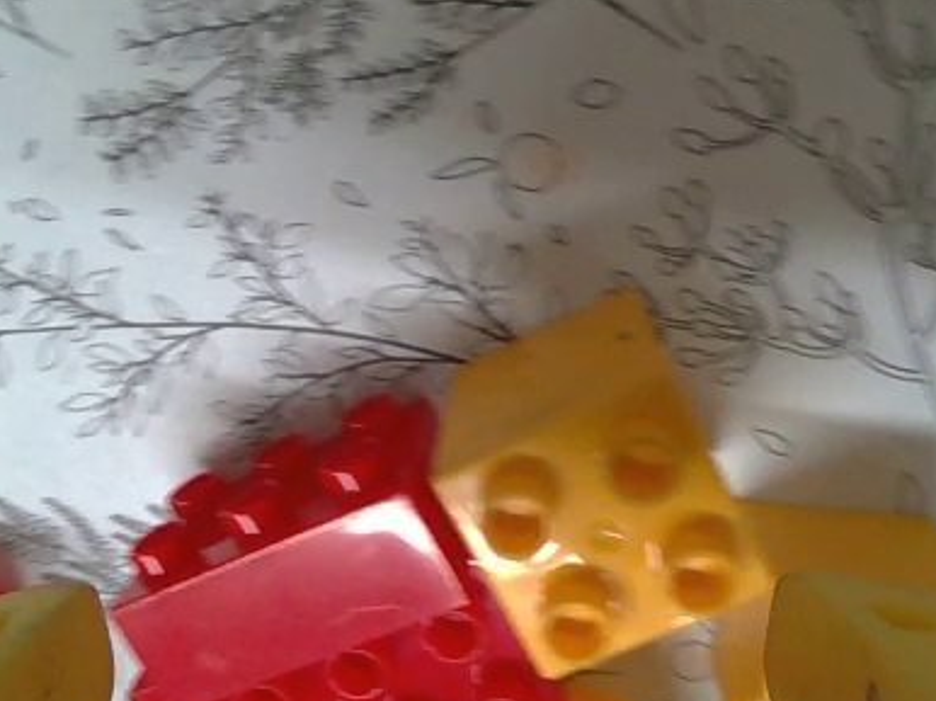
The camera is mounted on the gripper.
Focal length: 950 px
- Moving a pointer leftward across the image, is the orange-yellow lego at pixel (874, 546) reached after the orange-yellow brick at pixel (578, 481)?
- no
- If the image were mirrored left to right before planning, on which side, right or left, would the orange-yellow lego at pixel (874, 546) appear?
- left
